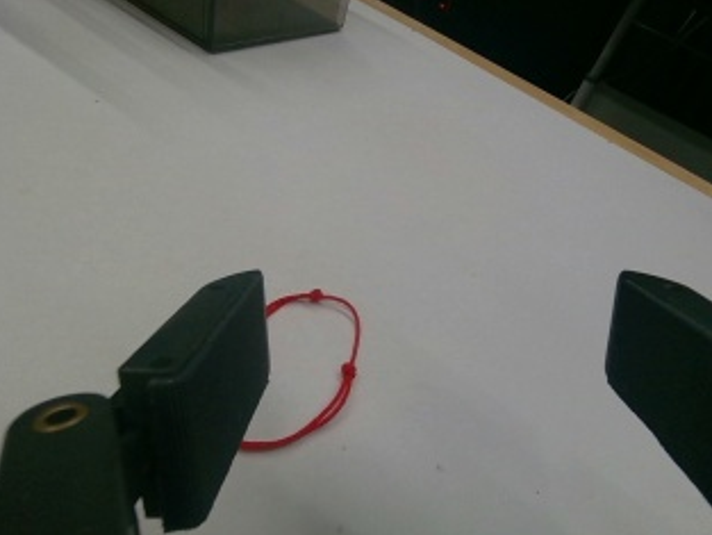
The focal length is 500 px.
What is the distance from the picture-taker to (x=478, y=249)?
0.771ft

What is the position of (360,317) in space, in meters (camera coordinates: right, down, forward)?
(0.002, 0.019, 0.184)

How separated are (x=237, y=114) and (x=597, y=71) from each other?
1.553 m

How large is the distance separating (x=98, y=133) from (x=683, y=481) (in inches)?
10.64

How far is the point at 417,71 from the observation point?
37.8cm

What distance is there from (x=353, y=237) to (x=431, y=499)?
4.43 inches

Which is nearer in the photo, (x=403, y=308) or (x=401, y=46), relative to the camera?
(x=403, y=308)

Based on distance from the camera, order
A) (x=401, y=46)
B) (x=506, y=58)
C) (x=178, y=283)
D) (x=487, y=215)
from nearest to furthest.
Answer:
(x=178, y=283) < (x=487, y=215) < (x=401, y=46) < (x=506, y=58)

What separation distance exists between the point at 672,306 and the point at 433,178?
20.2 cm

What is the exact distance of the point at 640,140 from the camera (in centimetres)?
151.7

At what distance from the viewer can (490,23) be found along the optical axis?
1766 millimetres

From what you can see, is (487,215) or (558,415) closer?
(558,415)

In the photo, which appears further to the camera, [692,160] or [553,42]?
[553,42]

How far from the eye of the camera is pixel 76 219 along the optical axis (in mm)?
183

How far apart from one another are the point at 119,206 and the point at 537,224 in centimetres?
20.4

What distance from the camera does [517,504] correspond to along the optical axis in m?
0.146

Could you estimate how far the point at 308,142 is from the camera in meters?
0.263

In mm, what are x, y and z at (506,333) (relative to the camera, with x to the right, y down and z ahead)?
(62, 27, 199)

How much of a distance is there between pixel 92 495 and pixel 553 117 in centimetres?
41.4

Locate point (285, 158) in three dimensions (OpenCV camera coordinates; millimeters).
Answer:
(-34, -54, 247)

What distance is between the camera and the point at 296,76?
318 millimetres

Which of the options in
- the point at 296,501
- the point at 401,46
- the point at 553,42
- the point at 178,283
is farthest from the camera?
the point at 553,42

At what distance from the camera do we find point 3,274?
159 mm
